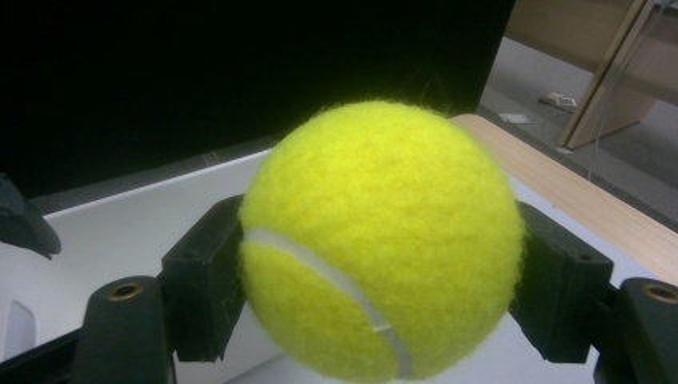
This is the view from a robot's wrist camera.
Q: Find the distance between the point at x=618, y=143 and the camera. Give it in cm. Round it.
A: 157 cm
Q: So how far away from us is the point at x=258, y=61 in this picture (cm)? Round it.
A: 100 cm
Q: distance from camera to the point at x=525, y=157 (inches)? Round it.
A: 17 in
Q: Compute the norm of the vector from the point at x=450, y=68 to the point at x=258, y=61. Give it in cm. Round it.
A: 71 cm
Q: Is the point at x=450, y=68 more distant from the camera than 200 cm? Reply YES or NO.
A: NO
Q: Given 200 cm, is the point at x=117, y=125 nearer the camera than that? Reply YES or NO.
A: YES
